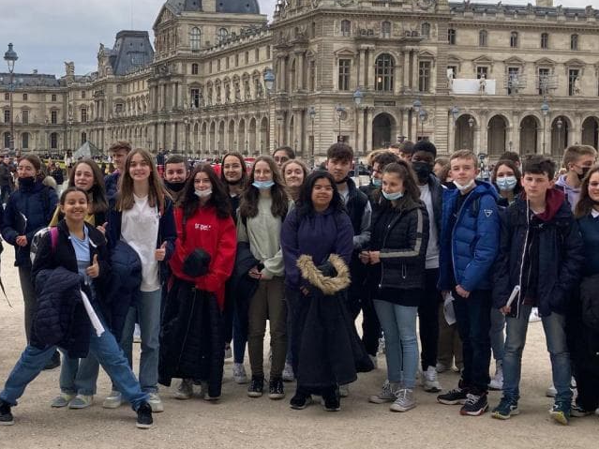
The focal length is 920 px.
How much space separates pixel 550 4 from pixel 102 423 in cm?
7095

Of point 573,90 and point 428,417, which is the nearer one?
point 428,417

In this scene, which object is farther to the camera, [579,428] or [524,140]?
[524,140]

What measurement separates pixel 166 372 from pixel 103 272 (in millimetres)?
1126

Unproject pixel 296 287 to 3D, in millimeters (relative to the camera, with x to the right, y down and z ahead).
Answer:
(-25, 498, 7312)

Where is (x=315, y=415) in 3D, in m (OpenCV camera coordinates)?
(0.12, 1.50, 7.27)

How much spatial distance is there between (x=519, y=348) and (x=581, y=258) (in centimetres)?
84

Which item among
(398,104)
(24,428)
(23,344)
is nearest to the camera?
(24,428)

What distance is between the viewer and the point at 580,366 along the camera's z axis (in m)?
7.32

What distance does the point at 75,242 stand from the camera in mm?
6618

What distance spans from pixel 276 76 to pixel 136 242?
5505 cm

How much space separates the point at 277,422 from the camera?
278 inches

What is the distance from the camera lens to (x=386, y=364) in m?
8.36

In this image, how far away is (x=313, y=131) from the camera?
5639cm

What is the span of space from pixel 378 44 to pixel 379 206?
50289mm

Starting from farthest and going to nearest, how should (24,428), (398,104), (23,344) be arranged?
(398,104), (23,344), (24,428)

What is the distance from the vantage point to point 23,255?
7956 millimetres

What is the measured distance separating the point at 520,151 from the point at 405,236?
194 ft

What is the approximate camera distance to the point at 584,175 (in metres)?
8.04

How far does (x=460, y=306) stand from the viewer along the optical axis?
7.72 m

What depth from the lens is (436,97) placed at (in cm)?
5832

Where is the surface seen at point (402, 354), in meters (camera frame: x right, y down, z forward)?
(0.83, 1.06, 7.59)
